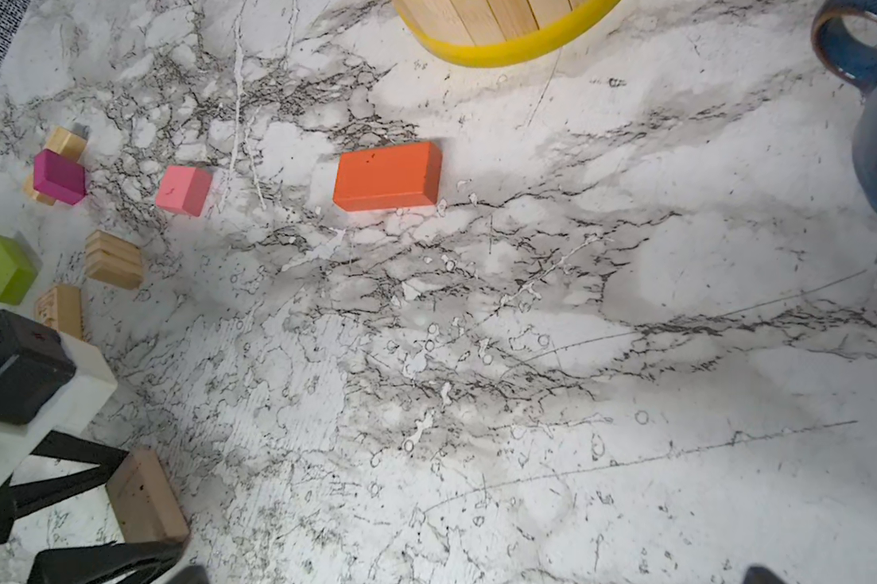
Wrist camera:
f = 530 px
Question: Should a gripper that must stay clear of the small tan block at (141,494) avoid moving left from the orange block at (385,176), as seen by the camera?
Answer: Yes.

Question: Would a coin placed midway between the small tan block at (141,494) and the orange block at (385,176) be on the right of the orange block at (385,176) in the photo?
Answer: No.

